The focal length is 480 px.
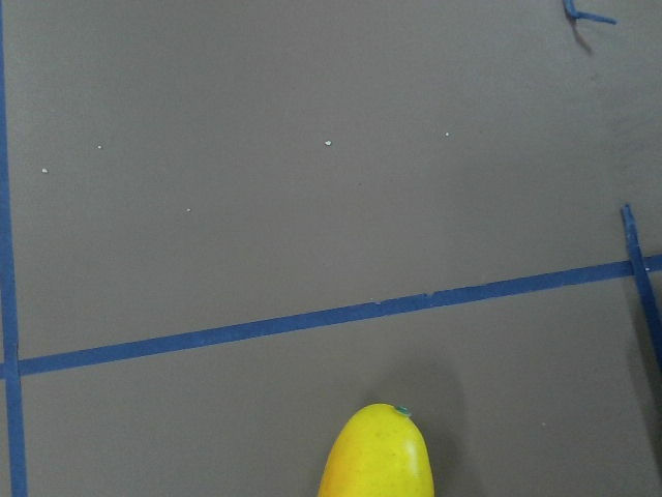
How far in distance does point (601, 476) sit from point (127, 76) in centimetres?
39.4

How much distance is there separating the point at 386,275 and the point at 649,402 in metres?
0.174

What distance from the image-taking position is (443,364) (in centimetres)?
29.5

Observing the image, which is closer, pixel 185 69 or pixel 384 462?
pixel 384 462

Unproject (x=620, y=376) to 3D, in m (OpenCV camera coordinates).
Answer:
(0.175, 0.076, 0.291)

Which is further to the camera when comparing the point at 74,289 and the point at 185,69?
the point at 185,69

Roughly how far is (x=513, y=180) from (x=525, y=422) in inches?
5.92

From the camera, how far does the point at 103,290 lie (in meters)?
0.307

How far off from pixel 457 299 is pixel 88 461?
0.809ft

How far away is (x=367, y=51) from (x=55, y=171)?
0.225 metres

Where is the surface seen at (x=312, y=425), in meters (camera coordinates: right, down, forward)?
(-0.011, 0.105, 0.291)

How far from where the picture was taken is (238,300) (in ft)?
0.998

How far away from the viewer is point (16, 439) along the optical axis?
29.4 centimetres

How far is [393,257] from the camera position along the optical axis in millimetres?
306

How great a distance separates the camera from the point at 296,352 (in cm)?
29.8

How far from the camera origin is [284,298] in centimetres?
30.4

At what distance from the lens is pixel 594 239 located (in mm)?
304

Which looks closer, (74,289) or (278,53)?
(74,289)

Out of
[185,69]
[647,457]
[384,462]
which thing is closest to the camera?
[384,462]

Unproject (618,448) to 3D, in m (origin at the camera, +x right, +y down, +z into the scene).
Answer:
(0.170, 0.117, 0.284)

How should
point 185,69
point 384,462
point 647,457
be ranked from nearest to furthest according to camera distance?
point 384,462
point 647,457
point 185,69

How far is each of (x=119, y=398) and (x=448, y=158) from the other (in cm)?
25.7

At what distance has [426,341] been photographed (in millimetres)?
297
